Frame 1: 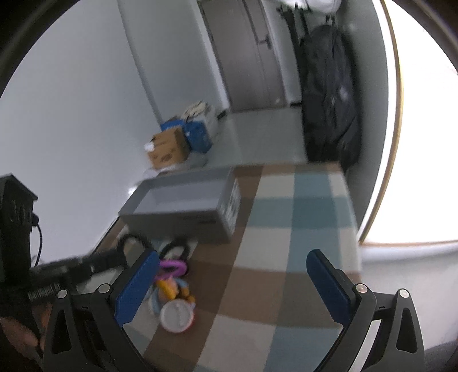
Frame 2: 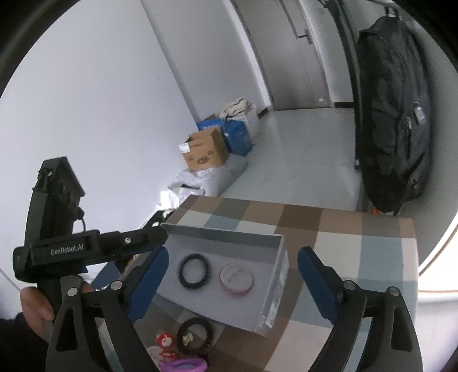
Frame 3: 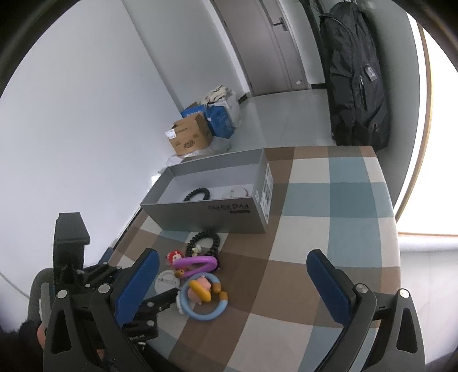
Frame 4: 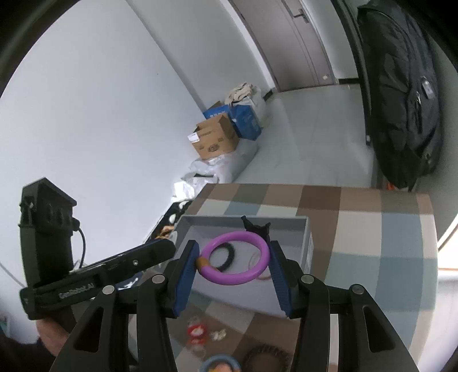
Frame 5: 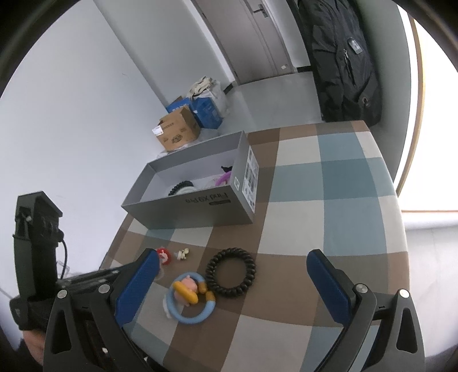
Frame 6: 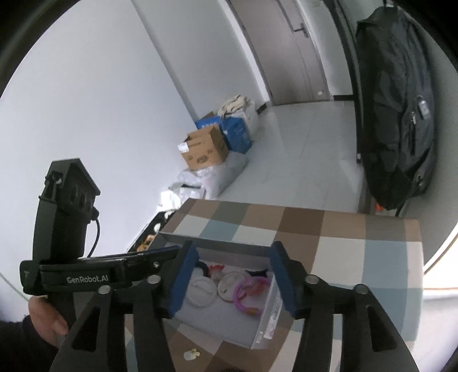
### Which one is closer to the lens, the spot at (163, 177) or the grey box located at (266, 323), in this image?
Looks like the grey box located at (266, 323).

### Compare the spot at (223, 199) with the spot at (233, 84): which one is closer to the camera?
Going with the spot at (223, 199).

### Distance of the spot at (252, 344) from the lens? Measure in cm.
Around 9.8 centimetres.

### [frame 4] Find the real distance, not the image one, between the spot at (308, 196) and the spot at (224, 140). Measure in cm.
Roughly 92.5 centimetres.

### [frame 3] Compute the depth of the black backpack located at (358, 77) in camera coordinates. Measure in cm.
The black backpack located at (358, 77) sits about 24.7 centimetres away.

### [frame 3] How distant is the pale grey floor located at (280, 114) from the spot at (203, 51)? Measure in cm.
approx 115.1 centimetres

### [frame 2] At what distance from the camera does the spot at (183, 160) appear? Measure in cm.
Looks like 124.9 centimetres.

